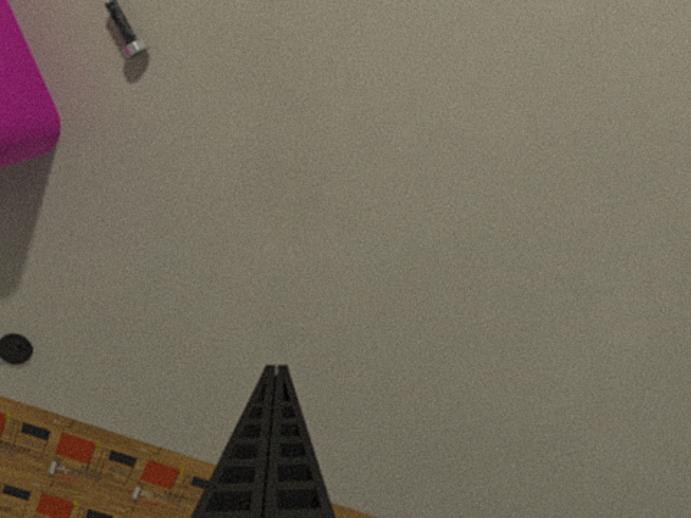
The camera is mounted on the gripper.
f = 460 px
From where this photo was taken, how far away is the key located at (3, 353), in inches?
9.8
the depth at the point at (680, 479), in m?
0.337
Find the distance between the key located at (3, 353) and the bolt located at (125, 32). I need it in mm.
190
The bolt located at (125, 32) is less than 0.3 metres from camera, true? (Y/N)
Y.
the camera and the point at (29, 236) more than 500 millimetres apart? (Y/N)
N.
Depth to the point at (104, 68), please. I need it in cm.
20.6
